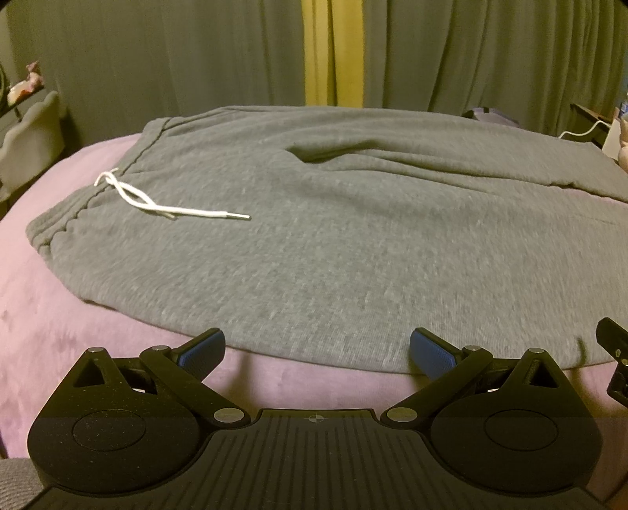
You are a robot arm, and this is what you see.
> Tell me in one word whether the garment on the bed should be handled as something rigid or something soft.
Soft
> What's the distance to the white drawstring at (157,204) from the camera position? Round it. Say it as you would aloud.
Twenty-six centimetres.
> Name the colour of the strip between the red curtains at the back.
The curtains are greyish-green rather than red, and the strip between them is yellow.
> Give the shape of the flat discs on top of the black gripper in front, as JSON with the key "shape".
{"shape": "round"}
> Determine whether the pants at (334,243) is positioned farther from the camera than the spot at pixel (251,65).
No.
